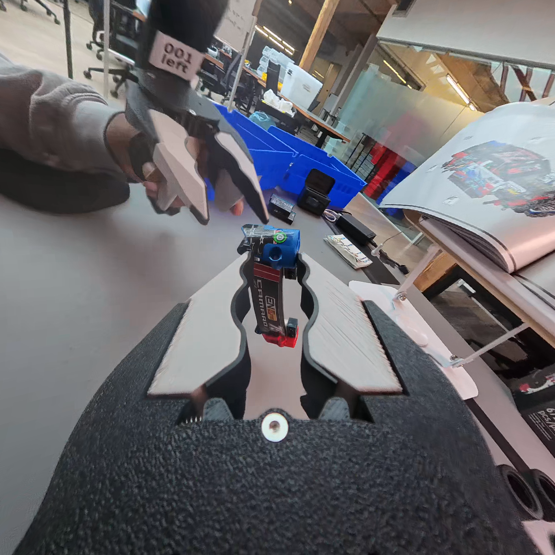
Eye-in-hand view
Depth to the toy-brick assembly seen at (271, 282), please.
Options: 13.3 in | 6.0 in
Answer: 6.0 in
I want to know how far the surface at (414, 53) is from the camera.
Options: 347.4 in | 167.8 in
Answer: 167.8 in
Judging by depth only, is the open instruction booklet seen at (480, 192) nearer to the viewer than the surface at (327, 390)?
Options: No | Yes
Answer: No
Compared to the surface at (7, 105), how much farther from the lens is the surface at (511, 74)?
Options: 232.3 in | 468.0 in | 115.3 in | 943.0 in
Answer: 115.3 in
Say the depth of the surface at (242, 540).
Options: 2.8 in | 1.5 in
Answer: 1.5 in
